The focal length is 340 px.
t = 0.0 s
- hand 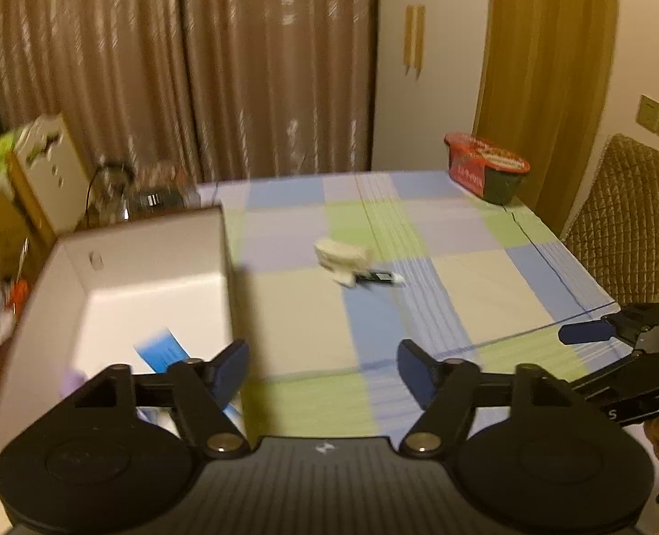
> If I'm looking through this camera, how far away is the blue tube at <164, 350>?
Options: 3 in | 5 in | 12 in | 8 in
12 in
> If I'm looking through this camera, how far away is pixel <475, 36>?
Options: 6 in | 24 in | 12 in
24 in
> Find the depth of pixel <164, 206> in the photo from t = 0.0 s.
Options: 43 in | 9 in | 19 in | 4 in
19 in
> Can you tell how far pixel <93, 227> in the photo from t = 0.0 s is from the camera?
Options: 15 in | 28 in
15 in
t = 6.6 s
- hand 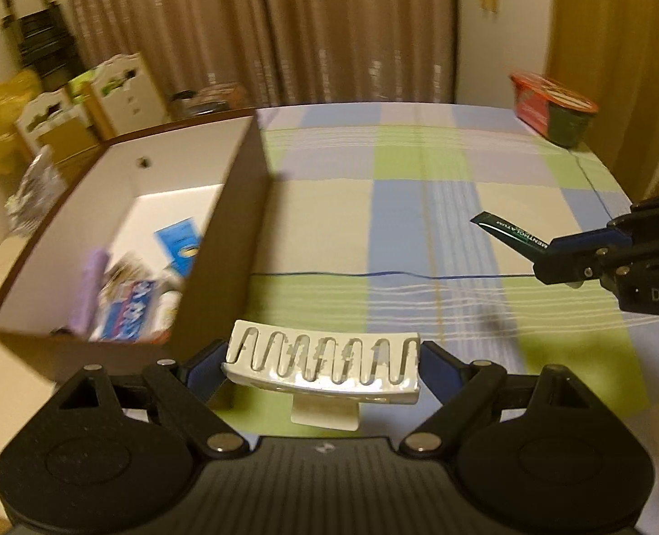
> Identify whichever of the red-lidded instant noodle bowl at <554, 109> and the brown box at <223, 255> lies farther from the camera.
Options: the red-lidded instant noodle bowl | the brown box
the red-lidded instant noodle bowl
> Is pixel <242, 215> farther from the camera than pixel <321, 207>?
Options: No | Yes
No
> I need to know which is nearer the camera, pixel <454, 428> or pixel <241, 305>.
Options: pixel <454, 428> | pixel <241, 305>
pixel <454, 428>
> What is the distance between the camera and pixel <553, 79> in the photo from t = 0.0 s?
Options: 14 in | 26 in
26 in
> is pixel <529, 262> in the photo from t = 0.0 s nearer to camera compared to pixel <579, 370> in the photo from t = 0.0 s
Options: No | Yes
No
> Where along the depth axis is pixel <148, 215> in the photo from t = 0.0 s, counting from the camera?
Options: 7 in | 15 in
15 in
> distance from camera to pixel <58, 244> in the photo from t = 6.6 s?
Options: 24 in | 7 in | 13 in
13 in
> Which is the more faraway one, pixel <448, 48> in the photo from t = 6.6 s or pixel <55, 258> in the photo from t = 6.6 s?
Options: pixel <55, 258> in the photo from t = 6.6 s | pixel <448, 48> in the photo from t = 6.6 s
pixel <448, 48> in the photo from t = 6.6 s
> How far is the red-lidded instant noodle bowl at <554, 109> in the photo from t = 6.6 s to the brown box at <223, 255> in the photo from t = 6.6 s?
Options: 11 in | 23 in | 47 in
23 in
